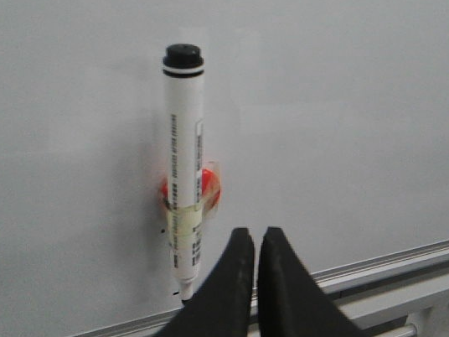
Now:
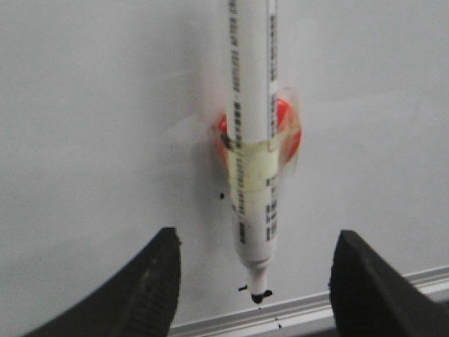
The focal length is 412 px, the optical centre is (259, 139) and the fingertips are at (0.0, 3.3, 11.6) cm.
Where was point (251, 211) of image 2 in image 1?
[182, 247]
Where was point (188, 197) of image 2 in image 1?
[137, 235]
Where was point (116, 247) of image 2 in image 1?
[84, 273]
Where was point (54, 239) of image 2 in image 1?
[39, 273]
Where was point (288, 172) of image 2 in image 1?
[210, 216]
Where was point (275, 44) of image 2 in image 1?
[200, 149]
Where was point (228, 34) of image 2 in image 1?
[170, 146]
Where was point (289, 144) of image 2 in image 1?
[211, 200]
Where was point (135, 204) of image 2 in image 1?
[99, 244]
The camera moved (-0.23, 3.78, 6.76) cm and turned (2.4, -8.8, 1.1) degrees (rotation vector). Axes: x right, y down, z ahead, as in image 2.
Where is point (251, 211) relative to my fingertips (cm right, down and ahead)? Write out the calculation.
Same point in image 1: (182, 247)
Lens distortion: small
With the camera's turn undone = (182, 247) rotated by (-2.4, 8.8, -1.1) degrees = (248, 265)
Disparity in y = 265 - 211 = 54 px
Pixels from centre = 265 - 139 = 126 px
Depth = (focal length * move down - pixels from centre * move ahead) / disparity = (412 * 3.78 - 126 * 6.76) / 54 = (1557.36 - 851.76) / 54 = 705.6 / 54 = 13.1 cm
Right of the camera = (x - centre x) * depth / focal length = (251 - 259) * 13.1 / 412 = -0.3 cm
Down from the camera = (y - centre y) * depth / focal length = (211 - 139) * 13.1 / 412 = 2.3 cm
From the fingertips = (right, down, depth) - fingertips = (-0.3, 2.3, 13.1) - (0.0, 3.3, 11.6) = (-0.3, -1.0, 1.5) cm
Between the fingers? no
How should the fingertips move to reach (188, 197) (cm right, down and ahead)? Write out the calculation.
Same point in image 1: (137, 235)
Lens distortion: small
With the camera's turn undone = (137, 235) rotated by (-2.4, 8.8, -1.1) degrees = (204, 252)
Disparity in y = 252 - 197 = 55 px
Pixels from centre = 252 - 139 = 113 px
Depth = (focal length * move down - pixels from centre * move ahead) / disparity = (412 * 3.78 - 113 * 6.76) / 55 = (1557.36 - 763.88) / 55 = 793.48 / 55 = 14.4 cm
Right of the camera = (x - centre x) * depth / focal length = (188 - 259) * 14.4 / 412 = -2.5 cm
Down from the camera = (y - centre y) * depth / focal length = (197 - 139) * 14.4 / 412 = 2.0 cm
From the fingertips = (right, down, depth) - fingertips = (-2.5, 2.0, 14.4) - (0.0, 3.3, 11.6) = (-2.5, -1.3, 2.8) cm
Between the fingers? no
